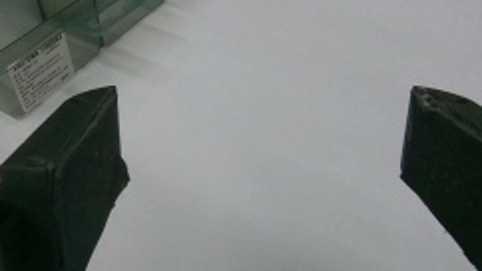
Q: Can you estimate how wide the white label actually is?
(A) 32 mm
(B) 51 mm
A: A
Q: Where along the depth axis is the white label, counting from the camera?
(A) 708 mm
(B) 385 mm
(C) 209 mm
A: C
